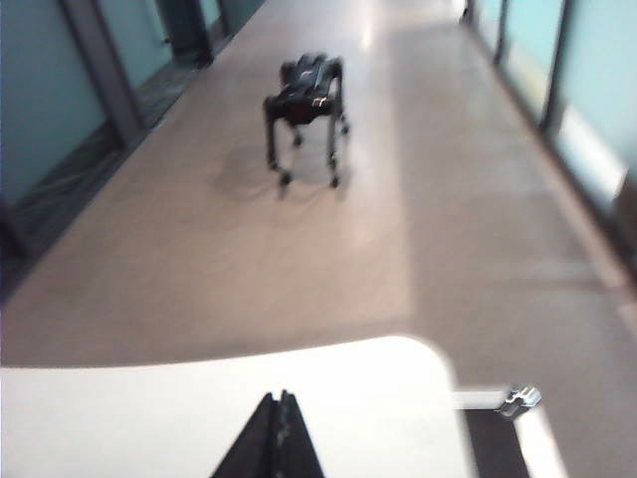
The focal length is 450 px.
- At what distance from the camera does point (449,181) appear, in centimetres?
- 217.8 centimetres
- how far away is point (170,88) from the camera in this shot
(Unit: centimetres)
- 354.5 centimetres
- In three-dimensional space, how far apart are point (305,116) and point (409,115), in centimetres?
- 108.0 centimetres
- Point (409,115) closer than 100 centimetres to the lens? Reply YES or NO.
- NO
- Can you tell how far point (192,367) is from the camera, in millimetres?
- 480 millimetres
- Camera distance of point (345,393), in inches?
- 17.1 inches
